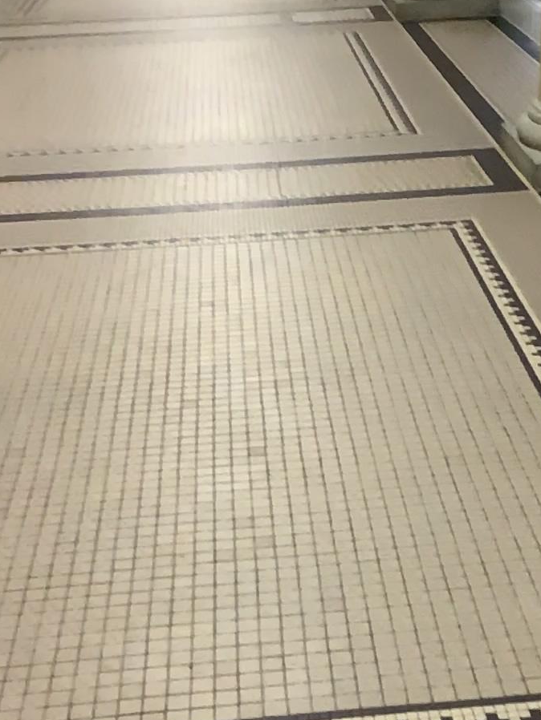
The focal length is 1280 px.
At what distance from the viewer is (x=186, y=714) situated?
90.2 inches

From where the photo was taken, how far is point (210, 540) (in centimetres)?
284

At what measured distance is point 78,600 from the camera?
2.65 meters

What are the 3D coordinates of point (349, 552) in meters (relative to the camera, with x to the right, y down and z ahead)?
(0.17, 0.42, 2.76)

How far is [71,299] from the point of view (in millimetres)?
4270

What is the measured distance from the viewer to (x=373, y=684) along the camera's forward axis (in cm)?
234

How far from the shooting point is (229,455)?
3197 mm

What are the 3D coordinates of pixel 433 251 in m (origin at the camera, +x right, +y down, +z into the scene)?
(0.57, -0.38, 4.48)

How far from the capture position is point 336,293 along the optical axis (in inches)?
164

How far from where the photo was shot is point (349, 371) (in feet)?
11.8

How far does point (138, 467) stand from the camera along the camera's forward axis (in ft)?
10.4
